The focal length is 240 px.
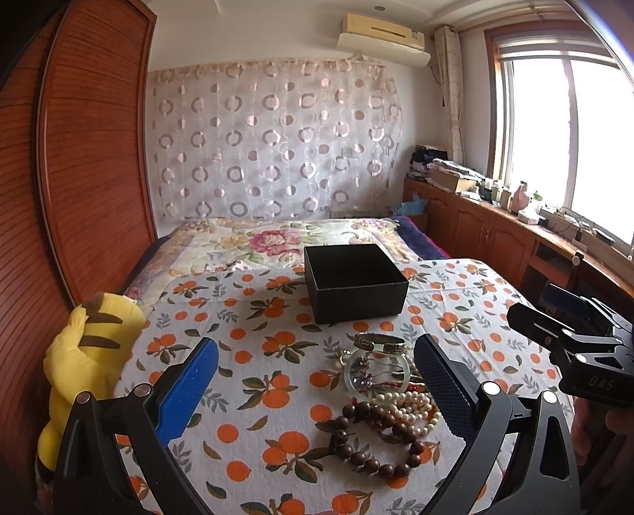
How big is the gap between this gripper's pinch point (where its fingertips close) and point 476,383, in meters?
0.086

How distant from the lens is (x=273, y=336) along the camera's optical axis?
0.301 meters

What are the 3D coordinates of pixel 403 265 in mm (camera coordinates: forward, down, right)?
(464, -8, 174)

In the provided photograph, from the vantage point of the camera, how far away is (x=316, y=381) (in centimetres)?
24.3

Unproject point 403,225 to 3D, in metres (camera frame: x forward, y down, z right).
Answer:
(1.448, -0.278, 0.547)

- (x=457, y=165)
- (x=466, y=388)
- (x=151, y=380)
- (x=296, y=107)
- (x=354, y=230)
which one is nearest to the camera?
(x=466, y=388)

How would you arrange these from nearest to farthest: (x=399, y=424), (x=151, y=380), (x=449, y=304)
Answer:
(x=399, y=424), (x=151, y=380), (x=449, y=304)

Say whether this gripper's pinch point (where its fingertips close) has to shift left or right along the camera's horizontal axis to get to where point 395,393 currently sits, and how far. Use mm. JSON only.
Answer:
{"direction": "right", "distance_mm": 77}

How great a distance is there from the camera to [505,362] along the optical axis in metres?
0.240

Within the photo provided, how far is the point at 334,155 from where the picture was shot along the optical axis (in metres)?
2.005

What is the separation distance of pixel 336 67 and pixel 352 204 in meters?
1.332

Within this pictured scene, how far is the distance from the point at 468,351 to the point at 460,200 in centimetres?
163.3

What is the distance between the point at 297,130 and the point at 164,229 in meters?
1.536

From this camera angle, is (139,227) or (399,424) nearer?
(399,424)

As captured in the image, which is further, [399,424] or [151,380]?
[151,380]

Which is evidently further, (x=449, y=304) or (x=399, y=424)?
(x=449, y=304)

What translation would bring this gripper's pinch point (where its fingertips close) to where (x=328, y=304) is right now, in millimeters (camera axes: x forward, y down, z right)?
(173, 9, 15)

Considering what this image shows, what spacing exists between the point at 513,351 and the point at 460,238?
1.561 metres

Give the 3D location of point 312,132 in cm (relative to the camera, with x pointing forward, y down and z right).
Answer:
(187.3, -118.5, -3.5)

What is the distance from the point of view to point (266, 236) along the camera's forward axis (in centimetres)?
128.3

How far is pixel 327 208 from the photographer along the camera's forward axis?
2.243 meters

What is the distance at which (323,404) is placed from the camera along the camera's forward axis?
217 millimetres

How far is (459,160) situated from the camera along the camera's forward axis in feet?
5.879

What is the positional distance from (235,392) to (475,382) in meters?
0.229

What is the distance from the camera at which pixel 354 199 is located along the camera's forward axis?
7.265 ft

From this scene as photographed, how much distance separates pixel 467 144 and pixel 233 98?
2.106 metres

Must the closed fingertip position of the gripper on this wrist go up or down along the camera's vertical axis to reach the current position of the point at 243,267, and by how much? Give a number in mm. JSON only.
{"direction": "up", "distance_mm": 41}
